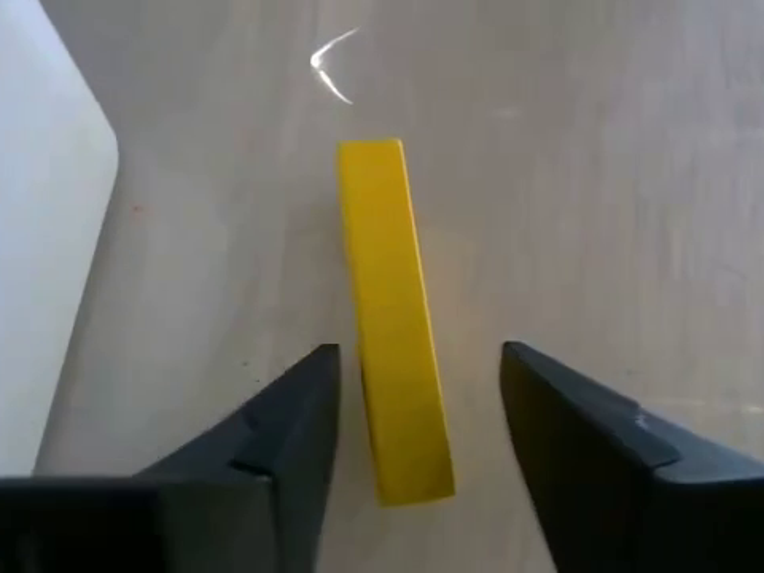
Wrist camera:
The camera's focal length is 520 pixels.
> Judging by the image, how wide do you think the yellow block at (395, 366) is? I need it in millimeters.
14 mm
> At what distance from the camera does the yellow block at (395, 366) appear? I need it in millimeters.
97 mm
> Give me the longest visible dimension of the yellow block at (395, 366). I need it in millimeters.
71 mm
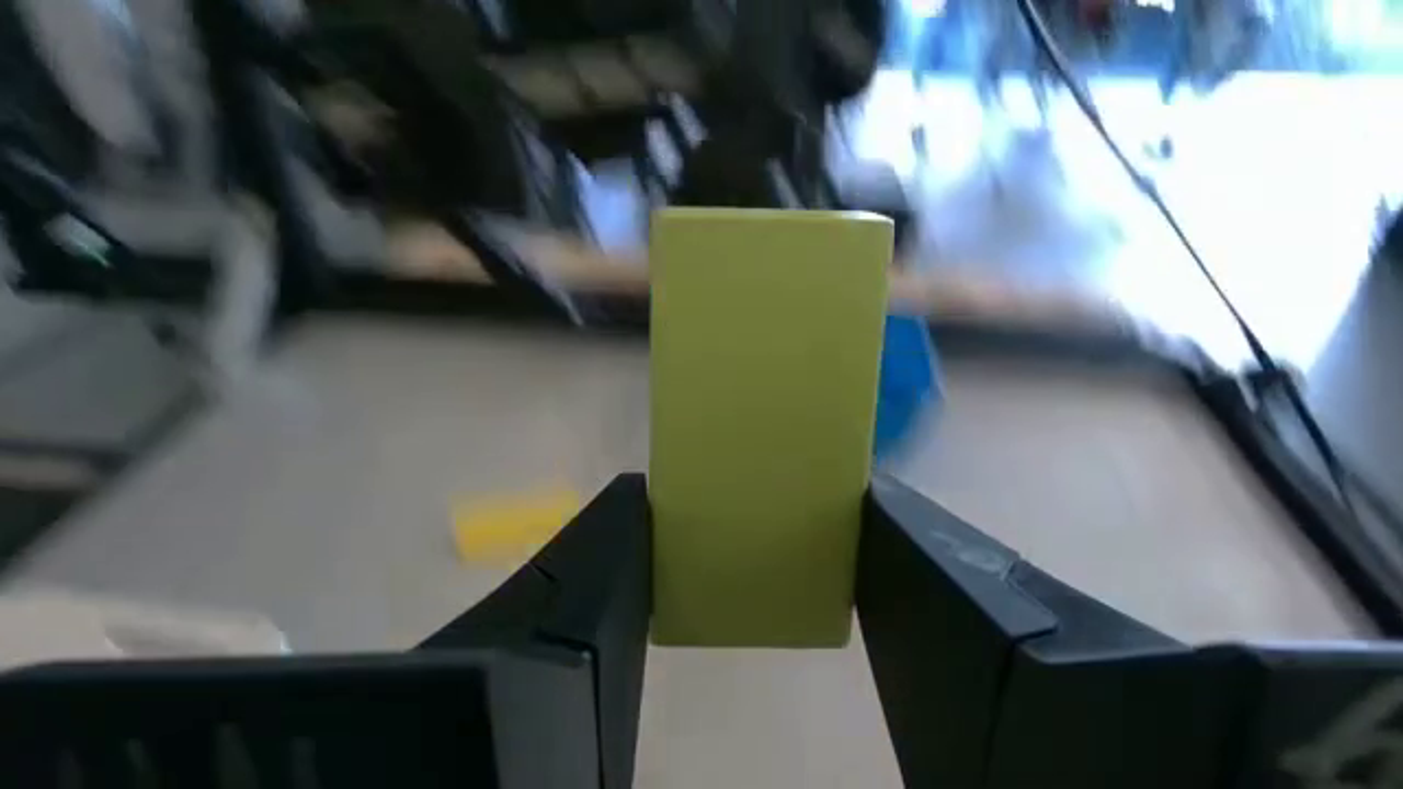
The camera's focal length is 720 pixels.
> Judging by the image, how wide do you think the light green block at (766, 428) is? I need it in millimeters.
28 mm
> At what distance from the camera does the light green block at (766, 428) appear? I need it in millimeters.
88 mm
> Give me the longest visible dimension of the light green block at (766, 428). I need it in millimeters.
57 mm
